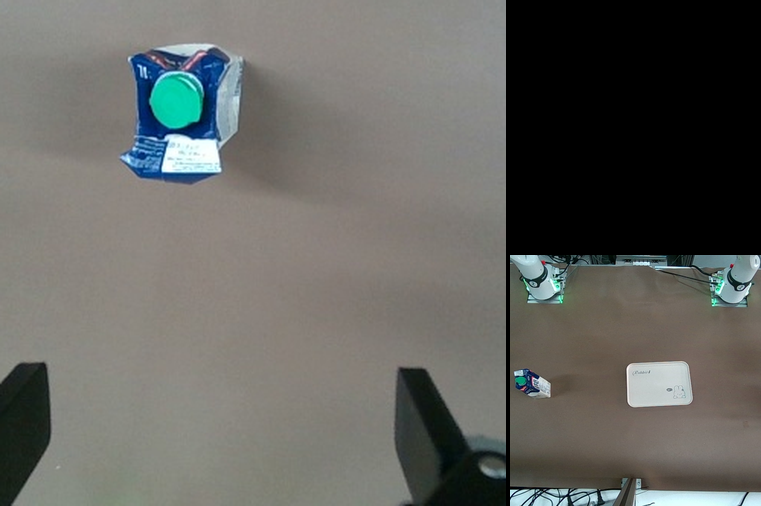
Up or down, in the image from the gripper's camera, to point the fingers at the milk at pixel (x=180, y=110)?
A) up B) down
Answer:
A)
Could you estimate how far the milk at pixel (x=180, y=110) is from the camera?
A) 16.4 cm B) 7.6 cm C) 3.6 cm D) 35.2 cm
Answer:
D)
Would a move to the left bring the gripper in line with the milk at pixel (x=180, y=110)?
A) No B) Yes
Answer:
B)
